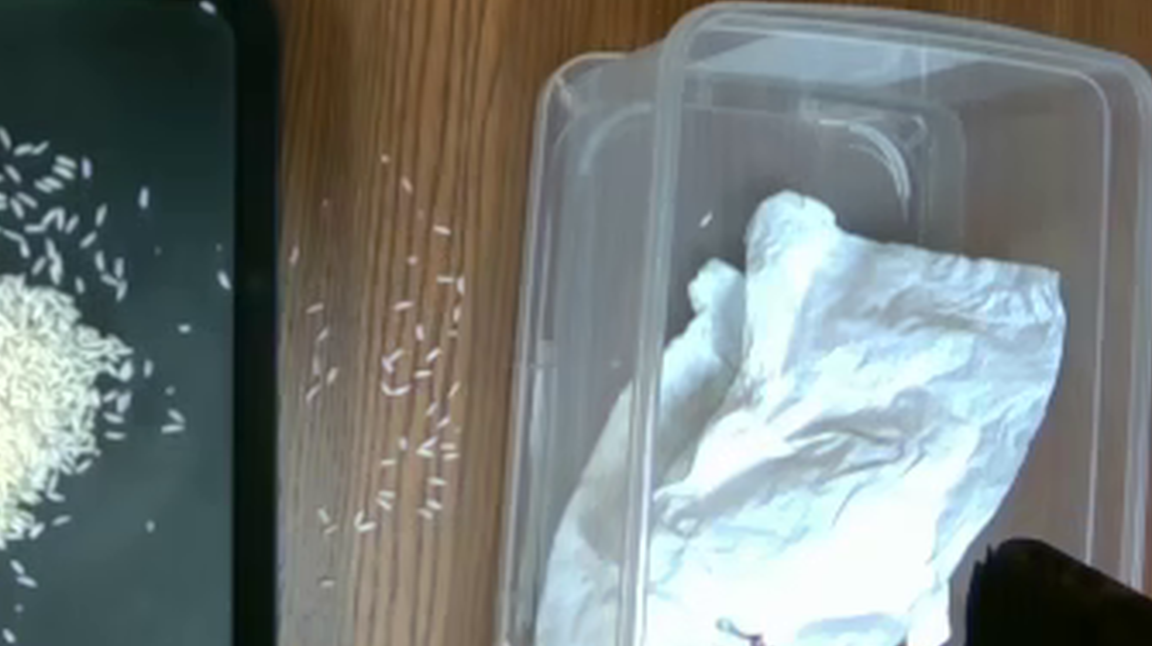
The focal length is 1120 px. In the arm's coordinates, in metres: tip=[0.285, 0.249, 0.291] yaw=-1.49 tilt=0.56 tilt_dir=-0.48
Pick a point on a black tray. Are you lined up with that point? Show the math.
Black tray: pixel (98, 46)
Where the gripper would land: (155, 297)
Gap right in the picture: about -0.020 m
Gap up in the picture: about 0.084 m
Picture right, in the arm's axes = (cos(yaw), sin(yaw)) = (cos(-1.49), sin(-1.49)) = (0.081, -0.997)
Picture up, in the arm's axes = (-sin(yaw), cos(yaw)) = (0.997, 0.081)
Move = gap right * picture right + gap up * picture up = -0.020 * (0.081, -0.997) + 0.084 * (0.997, 0.081) = (0.082, 0.027) m
New position = tip + move = (0.285, 0.249) + (0.082, 0.027) = (0.367, 0.276) m
Distance to move = sqrt(0.082^2 + 0.027^2) = 0.086 m
Lined up (within 0.02 m)? 0.086 >= 0.02, so no
